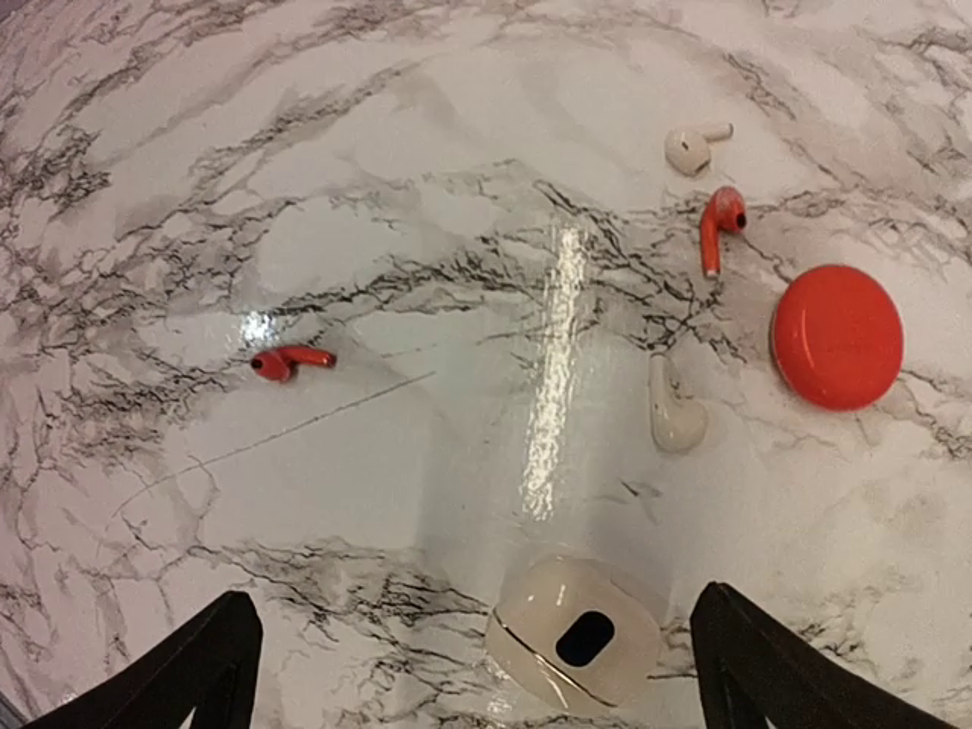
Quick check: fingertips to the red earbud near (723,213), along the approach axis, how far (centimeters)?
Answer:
10.2 centimeters
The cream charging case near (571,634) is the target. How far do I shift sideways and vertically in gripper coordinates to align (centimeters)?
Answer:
2.9 centimeters right, 5.0 centimeters down
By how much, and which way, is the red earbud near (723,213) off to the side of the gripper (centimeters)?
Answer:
8.4 centimeters right
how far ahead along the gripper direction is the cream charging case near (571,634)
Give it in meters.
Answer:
0.031 meters
